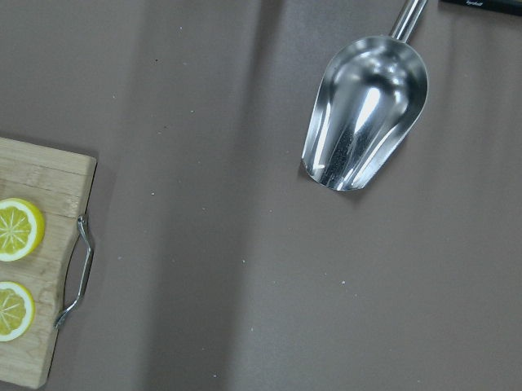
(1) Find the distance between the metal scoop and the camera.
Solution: 36.1 cm
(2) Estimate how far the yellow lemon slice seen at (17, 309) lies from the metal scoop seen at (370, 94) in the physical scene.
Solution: 40.5 cm
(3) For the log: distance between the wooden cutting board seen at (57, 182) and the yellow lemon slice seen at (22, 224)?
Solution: 5.2 cm
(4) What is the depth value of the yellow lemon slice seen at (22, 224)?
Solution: 36.5 cm
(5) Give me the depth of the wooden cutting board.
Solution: 38.2 cm
